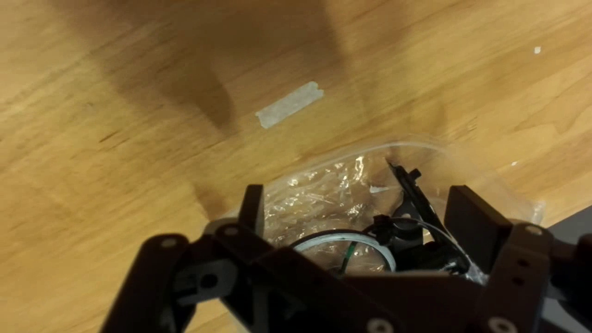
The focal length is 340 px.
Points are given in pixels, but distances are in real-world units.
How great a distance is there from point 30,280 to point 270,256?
21.2cm

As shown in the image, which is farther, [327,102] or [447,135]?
[447,135]

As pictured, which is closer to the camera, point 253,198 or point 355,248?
point 253,198

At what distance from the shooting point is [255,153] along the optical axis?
21.2cm

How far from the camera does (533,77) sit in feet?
0.806

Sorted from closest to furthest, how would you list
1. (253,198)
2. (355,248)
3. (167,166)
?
(253,198) → (167,166) → (355,248)

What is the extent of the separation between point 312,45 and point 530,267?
0.141 metres

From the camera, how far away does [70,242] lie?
0.210m

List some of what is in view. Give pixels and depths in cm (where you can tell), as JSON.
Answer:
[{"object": "white tape strip", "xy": [290, 105], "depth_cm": 19.9}, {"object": "cable", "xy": [344, 237]}]

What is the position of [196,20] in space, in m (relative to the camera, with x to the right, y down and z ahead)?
(-0.047, -0.069, 0.158)

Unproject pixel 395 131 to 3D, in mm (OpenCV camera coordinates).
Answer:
(68, -26, 236)

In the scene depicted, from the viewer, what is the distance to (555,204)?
366 millimetres

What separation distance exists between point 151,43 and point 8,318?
21.9cm

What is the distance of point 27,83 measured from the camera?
154 millimetres

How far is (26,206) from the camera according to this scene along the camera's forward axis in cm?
18.8

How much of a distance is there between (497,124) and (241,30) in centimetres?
20.9

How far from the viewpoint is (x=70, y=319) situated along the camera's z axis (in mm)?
250

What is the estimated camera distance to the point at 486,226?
0.129m
